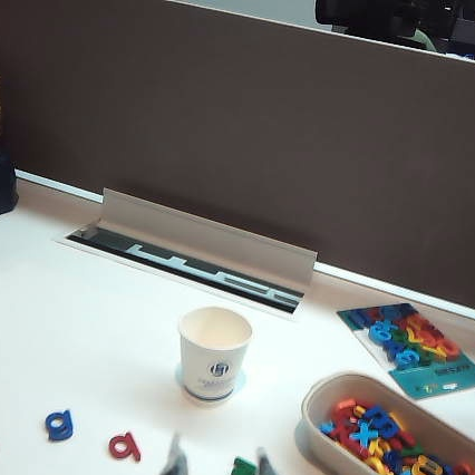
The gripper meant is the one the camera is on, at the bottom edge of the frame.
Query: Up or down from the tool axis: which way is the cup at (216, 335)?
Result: Down.
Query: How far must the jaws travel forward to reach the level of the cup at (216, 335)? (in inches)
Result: Roughly 14.0 inches.
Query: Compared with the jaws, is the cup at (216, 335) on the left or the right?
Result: Left.
